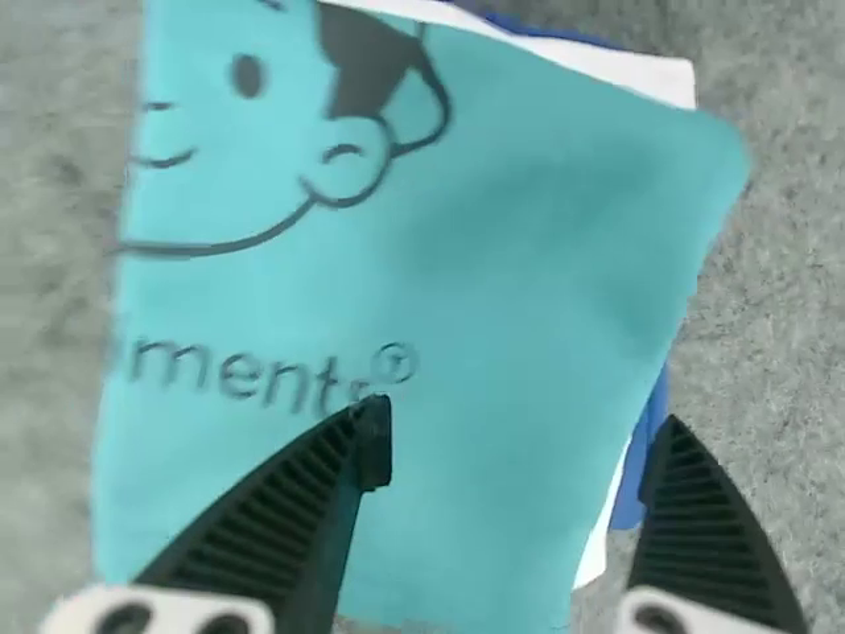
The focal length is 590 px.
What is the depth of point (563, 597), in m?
0.16
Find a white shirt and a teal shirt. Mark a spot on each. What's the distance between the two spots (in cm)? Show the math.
White shirt: at (646, 73), depth ~ 16.5 cm
Teal shirt: at (398, 264), depth ~ 16.4 cm
Difference in the image plane ~ 8.6 cm
Depth difference = 16.5 - 16.4 = 0.1 cm
Straight-line distance = sqrt(difference in the image plane**2 + depth difference**2) = sqrt(8.6**2 + 0.1**2) = 8.6 cm
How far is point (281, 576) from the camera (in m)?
0.08
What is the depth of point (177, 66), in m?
0.15
